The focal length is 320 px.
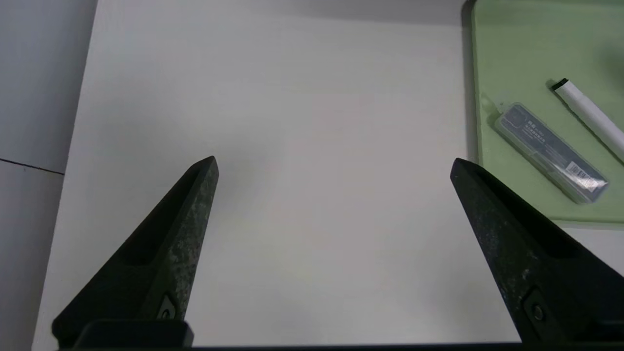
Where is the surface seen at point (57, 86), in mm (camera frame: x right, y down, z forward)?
(-271, -97, 331)

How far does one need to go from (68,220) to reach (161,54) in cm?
19.6

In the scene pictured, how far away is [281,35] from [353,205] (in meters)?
0.206

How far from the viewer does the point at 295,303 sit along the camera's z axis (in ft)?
0.982

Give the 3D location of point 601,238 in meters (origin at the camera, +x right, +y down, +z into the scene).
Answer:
(0.297, 0.062, 0.319)

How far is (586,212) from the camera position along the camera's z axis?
32.2 cm

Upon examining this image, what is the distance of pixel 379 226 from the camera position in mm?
316

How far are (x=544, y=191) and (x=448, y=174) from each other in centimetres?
10.2

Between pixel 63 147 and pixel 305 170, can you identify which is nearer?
pixel 305 170

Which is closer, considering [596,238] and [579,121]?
[596,238]

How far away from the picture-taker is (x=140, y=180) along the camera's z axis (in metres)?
0.317

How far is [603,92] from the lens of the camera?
1.144 ft

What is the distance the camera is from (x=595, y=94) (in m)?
0.348

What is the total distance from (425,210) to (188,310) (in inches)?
9.91

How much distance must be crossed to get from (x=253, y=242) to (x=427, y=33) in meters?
0.303

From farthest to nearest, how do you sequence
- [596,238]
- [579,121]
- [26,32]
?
[579,121], [596,238], [26,32]

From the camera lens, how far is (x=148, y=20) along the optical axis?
0.352 m

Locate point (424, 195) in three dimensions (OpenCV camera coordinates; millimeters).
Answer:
(117, 18, 324)

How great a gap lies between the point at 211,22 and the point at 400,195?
0.929 ft

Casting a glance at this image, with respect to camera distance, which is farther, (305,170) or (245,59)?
(245,59)

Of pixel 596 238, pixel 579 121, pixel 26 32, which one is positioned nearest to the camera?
pixel 26 32

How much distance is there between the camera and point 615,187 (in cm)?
32.8

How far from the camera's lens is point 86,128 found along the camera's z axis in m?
0.326
